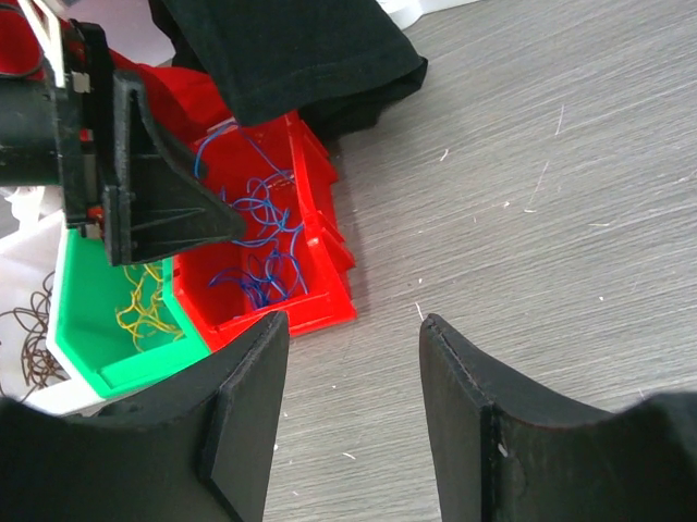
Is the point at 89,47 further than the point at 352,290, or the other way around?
the point at 352,290

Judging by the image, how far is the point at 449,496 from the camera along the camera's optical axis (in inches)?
3.85

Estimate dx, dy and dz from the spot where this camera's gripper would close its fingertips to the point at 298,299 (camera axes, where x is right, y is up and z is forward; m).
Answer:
(-0.036, -0.008, 0.195)

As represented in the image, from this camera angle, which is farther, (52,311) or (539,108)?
(52,311)

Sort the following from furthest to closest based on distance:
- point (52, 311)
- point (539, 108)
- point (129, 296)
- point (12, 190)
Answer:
point (12, 190)
point (129, 296)
point (52, 311)
point (539, 108)

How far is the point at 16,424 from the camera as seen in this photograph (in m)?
0.04

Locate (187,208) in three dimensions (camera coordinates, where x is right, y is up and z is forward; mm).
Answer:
(-94, 31, 278)

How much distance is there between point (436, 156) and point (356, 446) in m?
0.24

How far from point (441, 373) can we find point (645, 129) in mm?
322

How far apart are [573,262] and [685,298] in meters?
0.07

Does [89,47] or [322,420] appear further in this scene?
[322,420]

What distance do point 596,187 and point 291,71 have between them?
0.23 meters

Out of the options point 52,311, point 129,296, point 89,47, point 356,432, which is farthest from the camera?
point 129,296

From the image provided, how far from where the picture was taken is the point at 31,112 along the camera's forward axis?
23.6 centimetres

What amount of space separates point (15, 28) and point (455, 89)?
328 millimetres

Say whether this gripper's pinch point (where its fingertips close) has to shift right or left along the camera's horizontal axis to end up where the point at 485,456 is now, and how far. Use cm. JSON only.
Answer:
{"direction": "right", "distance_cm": 2.0}

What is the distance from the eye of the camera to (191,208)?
0.28m

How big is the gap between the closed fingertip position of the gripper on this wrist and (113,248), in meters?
0.16

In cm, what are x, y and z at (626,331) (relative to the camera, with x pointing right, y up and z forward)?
(17.5, -4.4, 28.9)

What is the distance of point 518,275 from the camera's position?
330mm

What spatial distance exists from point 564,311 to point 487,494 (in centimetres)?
26.9

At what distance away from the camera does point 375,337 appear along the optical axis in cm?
35.8

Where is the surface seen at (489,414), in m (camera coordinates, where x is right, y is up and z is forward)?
(0.021, -0.023, 0.070)

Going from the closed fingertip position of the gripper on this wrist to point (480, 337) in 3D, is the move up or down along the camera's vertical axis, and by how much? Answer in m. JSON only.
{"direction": "down", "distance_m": 0.034}

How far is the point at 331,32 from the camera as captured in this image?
0.25 meters

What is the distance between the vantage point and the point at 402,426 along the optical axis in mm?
323

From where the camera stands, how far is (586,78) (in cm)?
36.7
